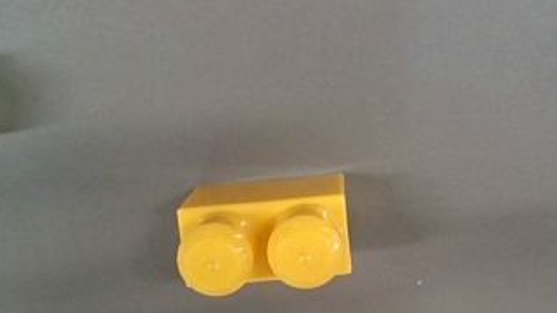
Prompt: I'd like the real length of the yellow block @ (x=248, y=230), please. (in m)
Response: Best guess, 0.059 meters.

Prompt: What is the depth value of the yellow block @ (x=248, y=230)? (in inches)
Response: 9.6 inches.

